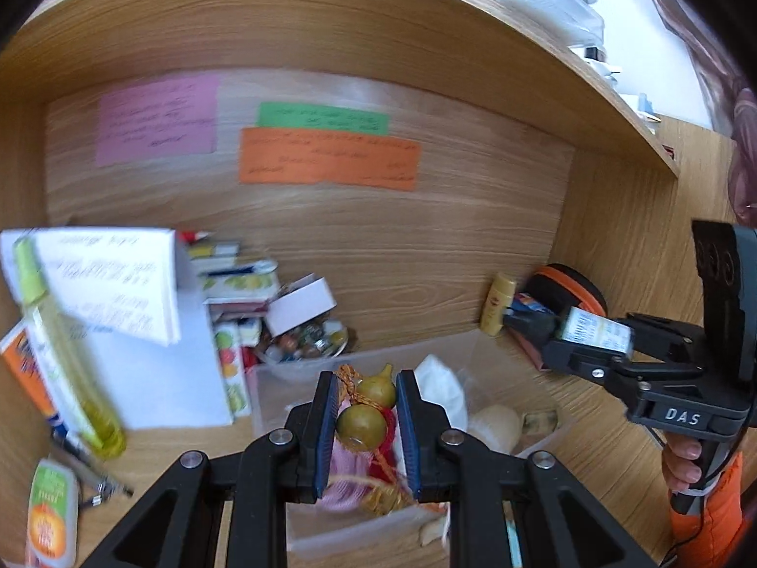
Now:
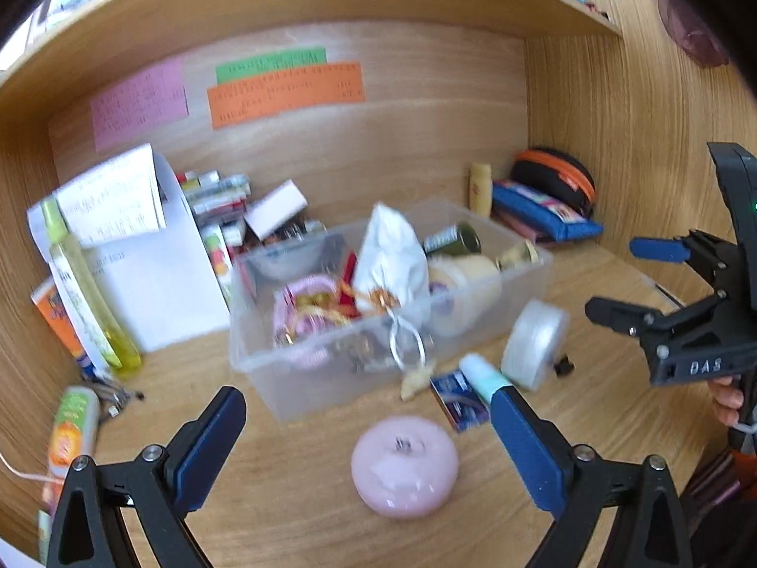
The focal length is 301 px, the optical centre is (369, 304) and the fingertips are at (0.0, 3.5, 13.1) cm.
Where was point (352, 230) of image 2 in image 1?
[382, 355]
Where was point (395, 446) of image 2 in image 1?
out of view
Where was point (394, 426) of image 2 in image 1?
out of view
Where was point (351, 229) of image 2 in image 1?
[382, 354]
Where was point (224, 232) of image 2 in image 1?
[239, 332]
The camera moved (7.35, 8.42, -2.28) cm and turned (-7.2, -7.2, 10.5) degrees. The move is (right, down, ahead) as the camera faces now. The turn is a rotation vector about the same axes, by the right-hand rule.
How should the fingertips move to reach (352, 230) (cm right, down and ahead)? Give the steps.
Same point in image 1: (382, 355)
Lens distortion: small
Without the rotation = (382, 355) rotated by (7.2, 7.2, -10.5) degrees = (425, 311)
Disparity in y = 311 − 230 = 81 px
Pixels from centre = 311 − 304 = 7 px
Depth = (focal length × move down − pixels from centre × move ahead) / disparity = (301 × 8.42 − 7 × (-2.28)) / 81 = (2534.42 − (-15.96)) / 81 = 2550.38 / 81 = 31.5 cm
Right of the camera ≈ -1.8 cm
Down from the camera ≈ -7.9 cm
From the fingertips = (right, down, depth) − fingertips = (-1.8, -7.9, 31.5) − (0.0, 3.5, 13.1) = (-1.8, -11.4, 18.4) cm
Between the fingers? no
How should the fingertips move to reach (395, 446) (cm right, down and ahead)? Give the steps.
Same point in image 1: out of view, so can't triangulate
Estimated depth ≈ 14.8 cm
Right of the camera ≈ 1.4 cm
Down from the camera ≈ 7.6 cm
From the fingertips = (right, down, depth) − fingertips = (1.4, 7.6, 14.8) − (0.0, 3.5, 13.1) = (1.4, 4.1, 1.7) cm
Between the fingers? no
